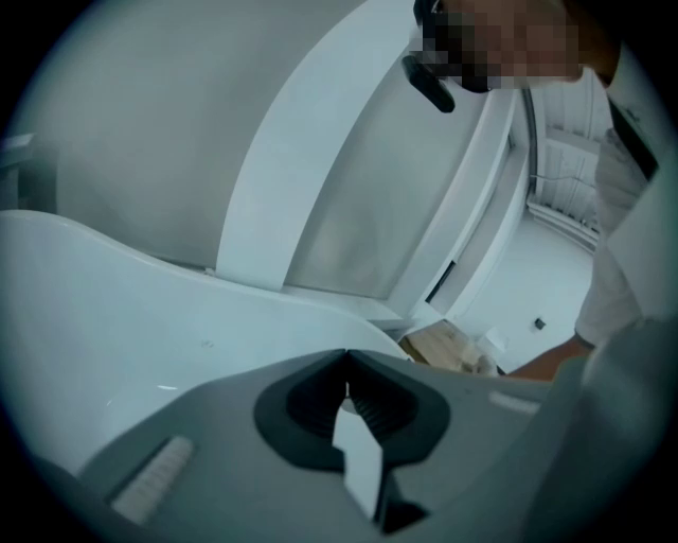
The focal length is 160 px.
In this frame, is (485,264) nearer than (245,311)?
No

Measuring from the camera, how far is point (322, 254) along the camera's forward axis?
0.713m

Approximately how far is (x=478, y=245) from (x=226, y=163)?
2.111 metres

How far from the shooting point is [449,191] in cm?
88.6

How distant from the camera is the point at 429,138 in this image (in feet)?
2.033

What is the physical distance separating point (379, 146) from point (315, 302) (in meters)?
0.684

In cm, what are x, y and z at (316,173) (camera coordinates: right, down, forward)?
(-6.9, -25.7, 36.8)

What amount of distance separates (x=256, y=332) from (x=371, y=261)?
665 millimetres

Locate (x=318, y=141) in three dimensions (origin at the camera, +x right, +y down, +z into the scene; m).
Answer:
(-0.061, -0.325, 0.325)

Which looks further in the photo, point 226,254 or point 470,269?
point 470,269

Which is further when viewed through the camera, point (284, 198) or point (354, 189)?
point (354, 189)

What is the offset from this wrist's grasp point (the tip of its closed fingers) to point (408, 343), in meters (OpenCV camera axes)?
(0.254, 0.229, 0.471)

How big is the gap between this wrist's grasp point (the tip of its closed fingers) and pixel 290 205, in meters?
0.385

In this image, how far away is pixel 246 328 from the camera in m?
0.435

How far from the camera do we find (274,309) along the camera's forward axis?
469mm

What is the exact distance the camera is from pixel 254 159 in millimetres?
285

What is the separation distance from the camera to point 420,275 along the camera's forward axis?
1.022 m

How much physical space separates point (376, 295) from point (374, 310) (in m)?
0.157

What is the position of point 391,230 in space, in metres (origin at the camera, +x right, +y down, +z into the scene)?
(0.266, -0.232, 0.836)

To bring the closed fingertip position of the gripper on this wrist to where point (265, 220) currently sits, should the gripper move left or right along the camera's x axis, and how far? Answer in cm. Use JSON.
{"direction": "left", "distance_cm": 20.7}

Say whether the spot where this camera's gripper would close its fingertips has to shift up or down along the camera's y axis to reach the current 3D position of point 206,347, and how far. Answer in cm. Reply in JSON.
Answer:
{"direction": "down", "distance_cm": 17.5}

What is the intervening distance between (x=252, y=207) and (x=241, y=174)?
0.269 feet

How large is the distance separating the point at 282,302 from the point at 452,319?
2415mm

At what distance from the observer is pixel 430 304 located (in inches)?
68.83

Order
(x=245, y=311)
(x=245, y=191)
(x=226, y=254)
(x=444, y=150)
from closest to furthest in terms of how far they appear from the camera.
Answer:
(x=245, y=191), (x=226, y=254), (x=245, y=311), (x=444, y=150)

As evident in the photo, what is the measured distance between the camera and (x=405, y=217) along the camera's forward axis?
83.4 centimetres

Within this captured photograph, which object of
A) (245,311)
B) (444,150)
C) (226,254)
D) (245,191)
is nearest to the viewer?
(245,191)
